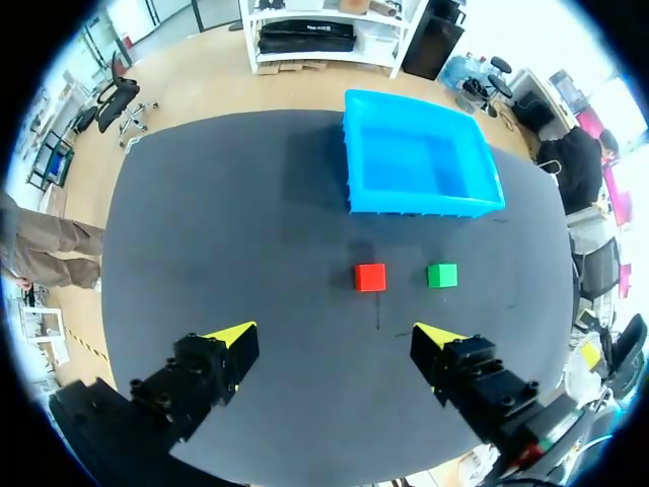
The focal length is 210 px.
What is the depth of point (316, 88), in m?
1.167
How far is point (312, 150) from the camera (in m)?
0.287
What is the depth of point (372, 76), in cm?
124.6
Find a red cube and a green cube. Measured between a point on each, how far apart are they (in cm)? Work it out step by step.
Red cube: at (369, 275), depth ≈ 23.4 cm
Green cube: at (442, 275), depth ≈ 24.3 cm
Difference across the image ≈ 9.7 cm
Depth difference = 24.3 − 23.4 = 0.9 cm
Straight-line distance = √(difference across the image² + depth difference²) = √(9.7² + 0.9²) = 9.7 cm
